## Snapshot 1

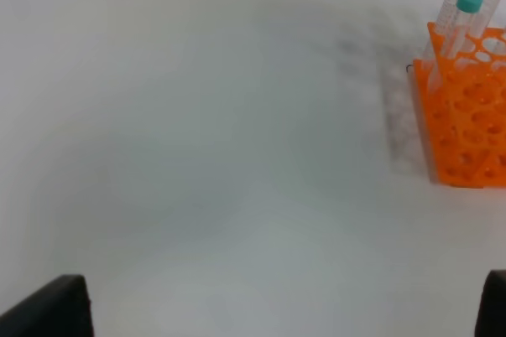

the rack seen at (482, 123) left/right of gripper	right
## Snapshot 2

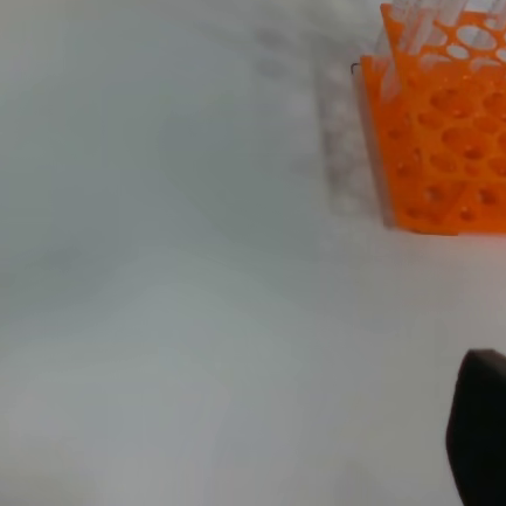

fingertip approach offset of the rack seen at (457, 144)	340 mm
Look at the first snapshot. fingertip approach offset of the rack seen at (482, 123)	340 mm
